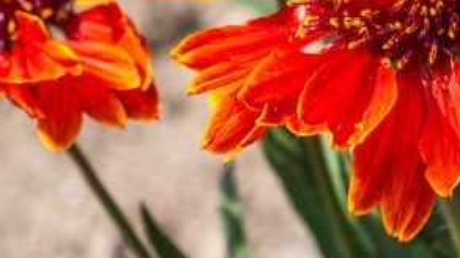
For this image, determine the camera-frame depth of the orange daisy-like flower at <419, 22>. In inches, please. 11.2 inches from the camera.
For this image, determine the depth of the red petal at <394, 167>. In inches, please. 10.5 inches from the camera.
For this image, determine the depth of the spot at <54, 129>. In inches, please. 11.4 inches from the camera.
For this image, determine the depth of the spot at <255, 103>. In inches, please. 10.4 inches from the camera.
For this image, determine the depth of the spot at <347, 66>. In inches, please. 10.9 inches from the camera.
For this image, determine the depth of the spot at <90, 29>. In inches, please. 12.0 inches from the camera.
